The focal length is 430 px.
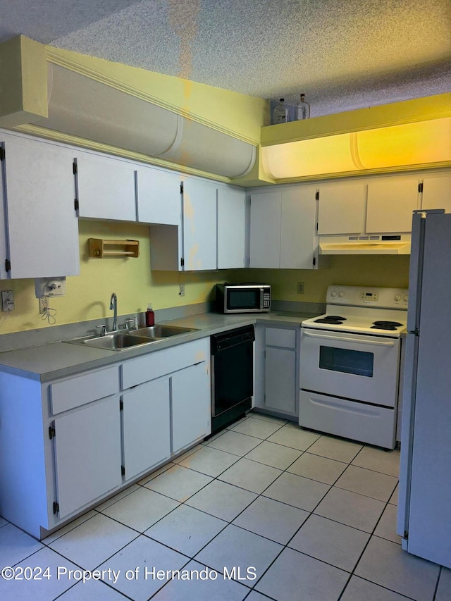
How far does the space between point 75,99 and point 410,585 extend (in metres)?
2.83

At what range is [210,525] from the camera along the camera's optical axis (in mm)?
2314

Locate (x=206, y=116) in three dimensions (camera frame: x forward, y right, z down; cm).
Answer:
(298, -14, -129)

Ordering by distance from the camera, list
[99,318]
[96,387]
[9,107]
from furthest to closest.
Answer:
[99,318] > [96,387] > [9,107]

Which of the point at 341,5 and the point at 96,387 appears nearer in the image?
the point at 341,5

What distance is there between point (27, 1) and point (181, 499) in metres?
2.52

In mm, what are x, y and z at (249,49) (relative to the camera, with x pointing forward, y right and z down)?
(2420, 134, -1426)

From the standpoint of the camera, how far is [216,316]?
385 cm

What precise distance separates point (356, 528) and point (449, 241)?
1.58 m

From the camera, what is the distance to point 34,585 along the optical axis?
191 cm

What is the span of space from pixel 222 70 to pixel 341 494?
9.08 ft

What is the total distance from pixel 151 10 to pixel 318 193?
2129 millimetres

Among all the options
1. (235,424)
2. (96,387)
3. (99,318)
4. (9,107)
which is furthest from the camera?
(235,424)

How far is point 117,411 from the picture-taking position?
8.19 ft

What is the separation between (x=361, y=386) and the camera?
3232mm

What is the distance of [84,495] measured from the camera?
233 centimetres

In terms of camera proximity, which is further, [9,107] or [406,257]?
[406,257]

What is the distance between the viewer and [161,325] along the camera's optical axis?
3389 mm

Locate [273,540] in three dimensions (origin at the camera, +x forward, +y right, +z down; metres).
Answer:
(2.21, 0.25, 1.24)

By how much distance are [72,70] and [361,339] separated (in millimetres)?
2528

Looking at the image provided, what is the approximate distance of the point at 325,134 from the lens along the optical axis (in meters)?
3.33

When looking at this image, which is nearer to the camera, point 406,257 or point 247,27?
point 247,27

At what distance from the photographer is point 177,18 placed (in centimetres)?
199
